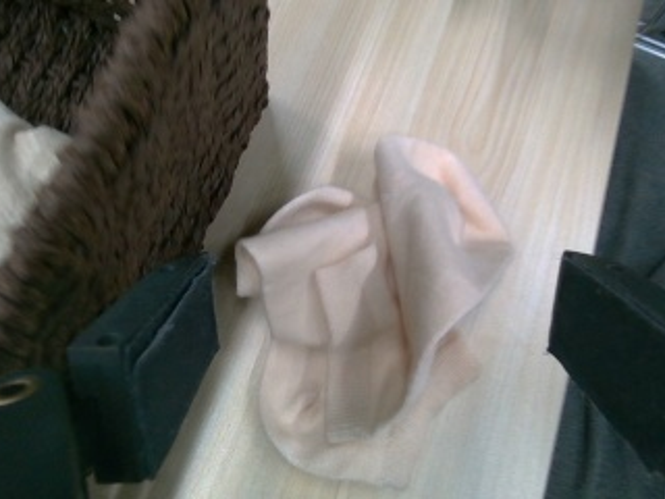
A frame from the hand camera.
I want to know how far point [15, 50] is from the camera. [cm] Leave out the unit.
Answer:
19.7
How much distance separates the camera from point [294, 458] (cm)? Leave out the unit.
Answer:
17.9
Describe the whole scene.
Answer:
A crumpled, pale pinkish-beige piece of fabric lies on a surface with light wood grain. Dark gripper jaws reach in from both sides, and a brown woven container stands at the left with something pale inside it. Dark grey fabric is visible along the right edge.
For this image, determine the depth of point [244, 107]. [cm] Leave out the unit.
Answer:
17.9
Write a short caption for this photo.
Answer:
Crumpled pale fabric between gripper jaws
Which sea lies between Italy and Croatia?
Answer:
The Adriatic Sea
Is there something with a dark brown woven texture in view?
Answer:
Yes, on the left.
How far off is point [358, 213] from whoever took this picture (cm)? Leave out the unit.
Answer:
19.8
